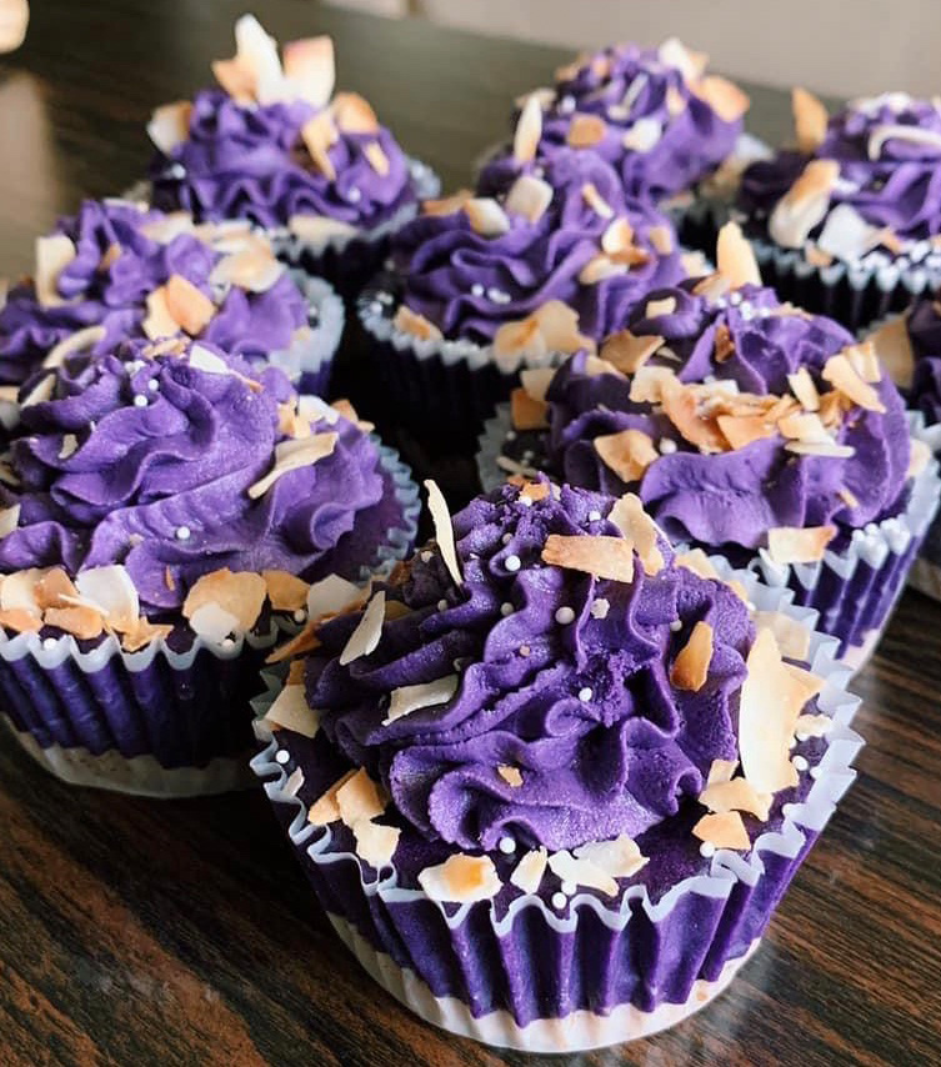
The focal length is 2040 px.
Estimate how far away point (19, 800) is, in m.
0.295
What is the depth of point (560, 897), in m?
0.231
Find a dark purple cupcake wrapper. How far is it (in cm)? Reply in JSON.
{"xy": [571, 945], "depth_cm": 23.5}
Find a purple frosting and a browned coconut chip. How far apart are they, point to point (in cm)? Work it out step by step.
Purple frosting: pixel (535, 685), depth ~ 23.7 cm
Browned coconut chip: pixel (771, 715), depth ~ 24.2 cm
Difference across the image ~ 2.8 cm
Depth difference = 24.2 - 23.7 = 0.5 cm
Total distance = sqrt(difference across the image**2 + depth difference**2) = sqrt(2.8**2 + 0.5**2) = 2.8 cm
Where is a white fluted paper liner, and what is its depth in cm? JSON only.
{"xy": [581, 902], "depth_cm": 23.1}
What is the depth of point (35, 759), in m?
0.300
